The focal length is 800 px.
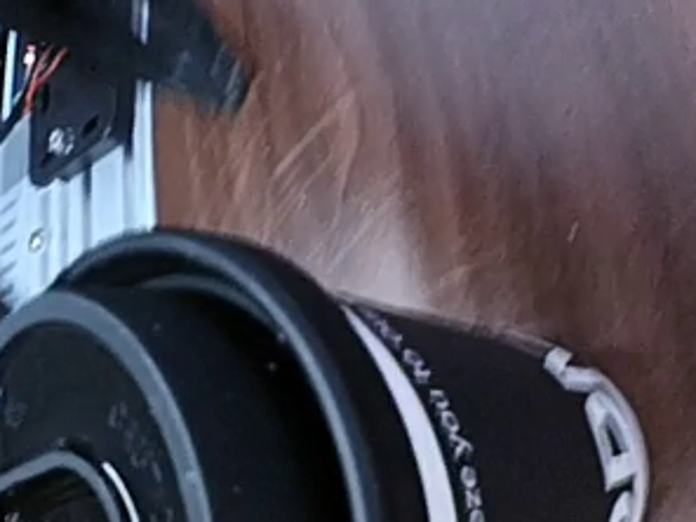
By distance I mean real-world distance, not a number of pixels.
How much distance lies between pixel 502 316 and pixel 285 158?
0.320ft

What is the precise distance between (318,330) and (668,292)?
0.112 m

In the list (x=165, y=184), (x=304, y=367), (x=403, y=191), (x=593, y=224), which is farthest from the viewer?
(x=165, y=184)

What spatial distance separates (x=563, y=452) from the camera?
131 millimetres

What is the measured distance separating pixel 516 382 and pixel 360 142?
0.416 ft

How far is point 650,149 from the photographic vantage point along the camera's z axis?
0.184 m

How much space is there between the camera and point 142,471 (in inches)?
3.61

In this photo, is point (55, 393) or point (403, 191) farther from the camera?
point (403, 191)

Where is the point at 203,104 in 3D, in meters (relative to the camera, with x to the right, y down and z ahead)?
(-0.029, -0.032, 0.158)

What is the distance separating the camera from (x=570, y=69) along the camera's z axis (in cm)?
20.2

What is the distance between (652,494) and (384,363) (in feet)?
0.329

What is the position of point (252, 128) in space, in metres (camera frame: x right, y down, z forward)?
(-0.033, -0.047, 0.276)

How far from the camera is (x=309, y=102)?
260mm

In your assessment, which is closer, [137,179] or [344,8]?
[344,8]

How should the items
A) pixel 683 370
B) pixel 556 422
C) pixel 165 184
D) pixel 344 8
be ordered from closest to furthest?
pixel 556 422, pixel 683 370, pixel 344 8, pixel 165 184

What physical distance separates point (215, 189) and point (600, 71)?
14.4 cm

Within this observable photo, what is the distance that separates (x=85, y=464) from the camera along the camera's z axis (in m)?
0.097

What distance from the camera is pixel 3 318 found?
110mm

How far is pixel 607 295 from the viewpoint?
0.184 meters

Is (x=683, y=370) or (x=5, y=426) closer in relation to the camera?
(x=5, y=426)

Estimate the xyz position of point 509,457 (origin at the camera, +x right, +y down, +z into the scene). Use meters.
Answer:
(0.024, 0.029, 0.115)

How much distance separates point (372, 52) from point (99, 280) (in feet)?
0.506

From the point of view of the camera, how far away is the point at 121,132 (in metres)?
0.321
